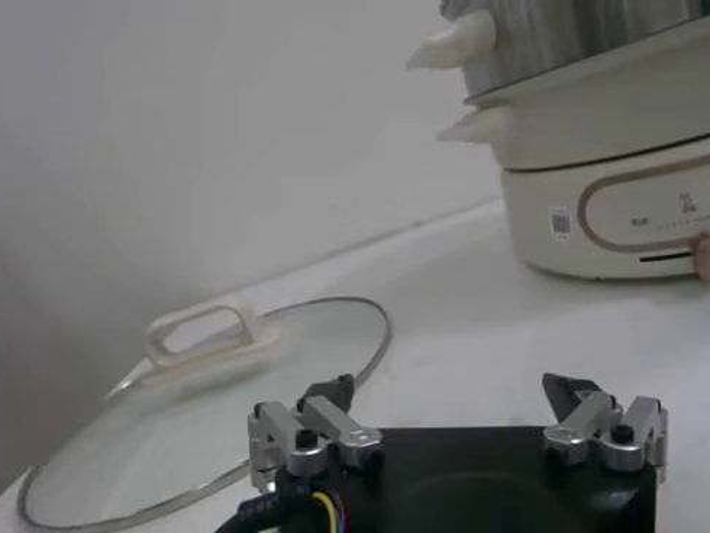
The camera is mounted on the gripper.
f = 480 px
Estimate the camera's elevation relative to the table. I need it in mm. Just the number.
154
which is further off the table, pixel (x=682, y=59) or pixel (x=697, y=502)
pixel (x=682, y=59)
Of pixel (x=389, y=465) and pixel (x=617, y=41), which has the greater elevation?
pixel (x=617, y=41)
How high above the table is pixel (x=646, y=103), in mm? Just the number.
117
